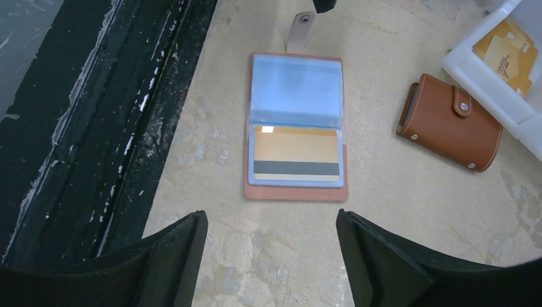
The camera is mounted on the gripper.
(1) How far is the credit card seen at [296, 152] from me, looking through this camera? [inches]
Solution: 10.9 inches.
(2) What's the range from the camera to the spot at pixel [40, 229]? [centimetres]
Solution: 23.8 centimetres.
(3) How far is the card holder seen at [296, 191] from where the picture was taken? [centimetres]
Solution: 27.2 centimetres.
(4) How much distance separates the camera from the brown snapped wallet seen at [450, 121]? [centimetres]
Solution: 29.9 centimetres.
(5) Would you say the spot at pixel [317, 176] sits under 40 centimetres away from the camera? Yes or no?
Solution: Yes.
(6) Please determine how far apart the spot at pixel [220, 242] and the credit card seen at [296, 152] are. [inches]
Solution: 4.4 inches.
